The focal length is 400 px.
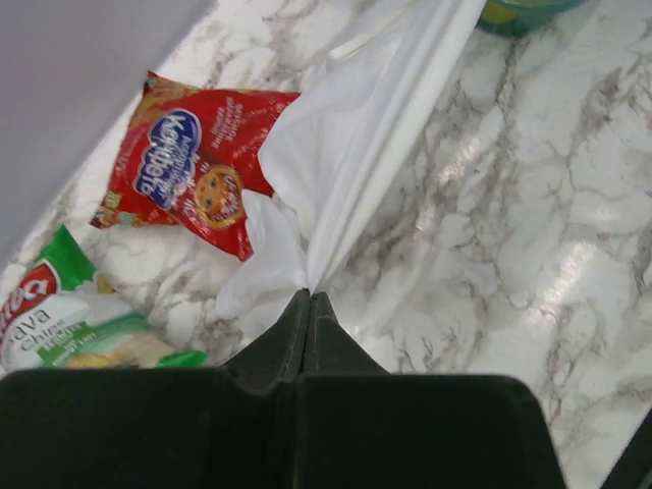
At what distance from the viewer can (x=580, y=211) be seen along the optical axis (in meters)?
0.437

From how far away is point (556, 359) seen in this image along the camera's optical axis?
1.357 ft

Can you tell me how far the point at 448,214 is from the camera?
456 mm

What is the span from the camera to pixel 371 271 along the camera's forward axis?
0.456 m

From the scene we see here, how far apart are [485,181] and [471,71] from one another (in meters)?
0.142

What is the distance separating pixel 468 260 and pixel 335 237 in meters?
0.341

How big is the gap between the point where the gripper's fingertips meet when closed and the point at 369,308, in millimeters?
308

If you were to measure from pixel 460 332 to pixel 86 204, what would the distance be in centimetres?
49.7

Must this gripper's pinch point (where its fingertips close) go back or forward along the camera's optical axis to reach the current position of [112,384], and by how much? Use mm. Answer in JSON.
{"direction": "back", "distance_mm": 116}

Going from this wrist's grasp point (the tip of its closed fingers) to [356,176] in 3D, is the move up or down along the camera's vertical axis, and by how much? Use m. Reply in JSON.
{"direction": "up", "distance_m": 0.044}

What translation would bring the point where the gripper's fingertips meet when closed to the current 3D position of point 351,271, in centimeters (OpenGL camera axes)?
(3.3, -0.7, -31.0)

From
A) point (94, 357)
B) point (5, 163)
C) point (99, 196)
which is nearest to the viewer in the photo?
point (94, 357)

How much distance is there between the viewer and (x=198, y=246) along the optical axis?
0.490 meters

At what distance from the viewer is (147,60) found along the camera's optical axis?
53.1 cm

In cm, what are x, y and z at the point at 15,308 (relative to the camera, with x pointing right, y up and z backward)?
(-31.9, -6.0, -40.2)

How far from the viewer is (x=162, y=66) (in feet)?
1.795

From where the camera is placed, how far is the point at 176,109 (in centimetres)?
45.6

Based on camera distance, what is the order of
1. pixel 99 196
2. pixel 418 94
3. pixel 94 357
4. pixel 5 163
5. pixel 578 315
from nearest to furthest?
pixel 418 94
pixel 94 357
pixel 578 315
pixel 5 163
pixel 99 196

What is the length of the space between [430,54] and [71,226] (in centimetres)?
53.6

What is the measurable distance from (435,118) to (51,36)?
43.3 cm

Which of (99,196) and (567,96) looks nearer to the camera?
(567,96)

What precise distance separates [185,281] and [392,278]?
0.248 m

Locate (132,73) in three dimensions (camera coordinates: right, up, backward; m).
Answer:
(-0.260, 0.233, -0.525)

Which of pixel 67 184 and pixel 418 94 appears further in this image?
pixel 67 184

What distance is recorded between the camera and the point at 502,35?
1.594ft

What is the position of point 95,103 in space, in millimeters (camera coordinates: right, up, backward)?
(-298, 187, -505)

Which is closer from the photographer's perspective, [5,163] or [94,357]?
[94,357]
